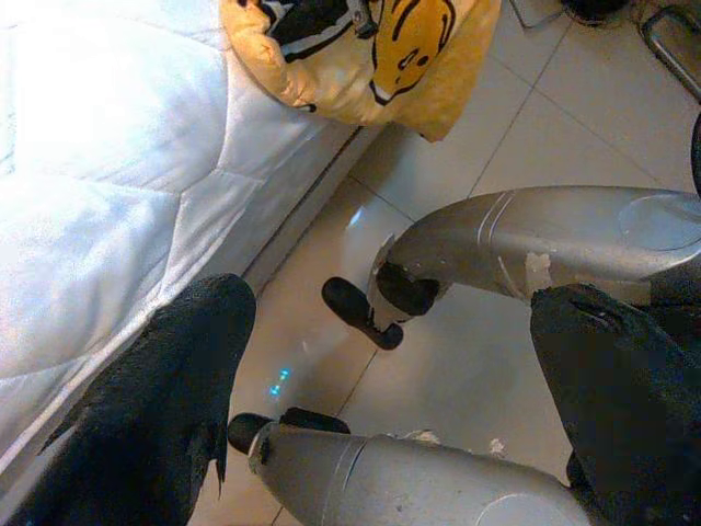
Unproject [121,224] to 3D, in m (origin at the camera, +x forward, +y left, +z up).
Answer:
(0.259, 0.137, 0.025)

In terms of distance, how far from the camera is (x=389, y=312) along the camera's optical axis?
633mm

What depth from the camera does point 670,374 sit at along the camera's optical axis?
2.65 inches

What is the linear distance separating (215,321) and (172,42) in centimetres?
26.1

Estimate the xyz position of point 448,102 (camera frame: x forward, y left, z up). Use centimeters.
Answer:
(53.7, -11.2, 19.9)

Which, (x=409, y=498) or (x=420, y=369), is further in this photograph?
(x=420, y=369)

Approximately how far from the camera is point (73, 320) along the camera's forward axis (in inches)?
9.94

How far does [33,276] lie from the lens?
23.4 cm

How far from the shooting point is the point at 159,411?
62 millimetres

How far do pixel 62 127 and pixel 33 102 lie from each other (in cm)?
1.9

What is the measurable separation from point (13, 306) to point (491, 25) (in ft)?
1.569

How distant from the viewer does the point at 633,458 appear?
7.0 cm

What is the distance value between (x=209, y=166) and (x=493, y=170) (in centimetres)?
83.3

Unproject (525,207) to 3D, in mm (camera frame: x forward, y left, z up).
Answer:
(363, -138, 48)

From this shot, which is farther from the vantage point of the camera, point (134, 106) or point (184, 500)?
point (134, 106)

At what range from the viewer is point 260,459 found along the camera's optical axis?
452mm

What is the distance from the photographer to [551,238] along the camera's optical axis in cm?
33.2

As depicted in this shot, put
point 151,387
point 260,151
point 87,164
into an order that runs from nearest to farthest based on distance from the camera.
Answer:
1. point 151,387
2. point 87,164
3. point 260,151

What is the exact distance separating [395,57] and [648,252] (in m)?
0.262

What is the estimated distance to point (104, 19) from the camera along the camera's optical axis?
0.261 metres

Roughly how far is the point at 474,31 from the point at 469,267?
0.810ft

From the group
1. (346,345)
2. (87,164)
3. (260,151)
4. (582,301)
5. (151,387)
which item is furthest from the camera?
(346,345)
